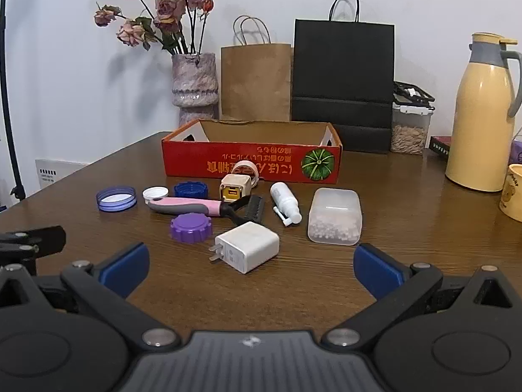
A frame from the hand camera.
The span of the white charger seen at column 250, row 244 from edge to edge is 7 cm.
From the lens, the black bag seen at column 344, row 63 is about 72 cm away.
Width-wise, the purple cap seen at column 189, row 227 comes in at 5 cm.
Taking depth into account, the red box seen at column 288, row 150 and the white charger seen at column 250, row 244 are 25 cm apart.
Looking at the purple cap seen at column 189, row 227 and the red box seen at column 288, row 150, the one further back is the red box.
